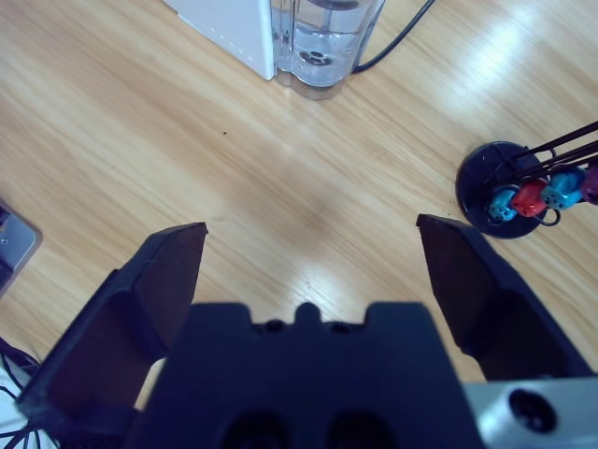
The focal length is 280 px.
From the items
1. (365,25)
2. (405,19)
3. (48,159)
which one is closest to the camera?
(365,25)

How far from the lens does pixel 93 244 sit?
28.0 cm

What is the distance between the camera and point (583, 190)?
0.649 feet

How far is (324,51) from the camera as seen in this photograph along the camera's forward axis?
24.0 centimetres

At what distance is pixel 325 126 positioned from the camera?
306 mm

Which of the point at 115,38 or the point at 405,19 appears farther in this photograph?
the point at 405,19

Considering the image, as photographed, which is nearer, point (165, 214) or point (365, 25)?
point (365, 25)

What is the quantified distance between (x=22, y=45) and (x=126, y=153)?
0.581 ft

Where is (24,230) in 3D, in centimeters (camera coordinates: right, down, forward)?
(-28.0, -0.7, 26.8)

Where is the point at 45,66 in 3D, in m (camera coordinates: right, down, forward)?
(-0.282, -0.184, 0.286)

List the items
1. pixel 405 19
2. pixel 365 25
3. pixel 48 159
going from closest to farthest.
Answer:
1. pixel 365 25
2. pixel 48 159
3. pixel 405 19

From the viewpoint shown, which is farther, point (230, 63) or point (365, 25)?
point (230, 63)

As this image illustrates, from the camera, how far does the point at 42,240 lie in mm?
276

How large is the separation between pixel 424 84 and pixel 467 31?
0.091 m

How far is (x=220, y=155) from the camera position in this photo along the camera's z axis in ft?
0.969

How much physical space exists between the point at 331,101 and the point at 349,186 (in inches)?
3.84

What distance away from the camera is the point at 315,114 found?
30.6cm

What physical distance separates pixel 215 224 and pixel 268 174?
77 millimetres

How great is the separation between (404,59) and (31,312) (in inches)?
18.99

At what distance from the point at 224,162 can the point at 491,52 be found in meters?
0.341

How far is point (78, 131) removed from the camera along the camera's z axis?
28.5 centimetres

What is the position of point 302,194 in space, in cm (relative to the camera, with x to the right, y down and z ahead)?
(-0.5, -4.7, 30.0)

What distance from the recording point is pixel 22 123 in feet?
0.921
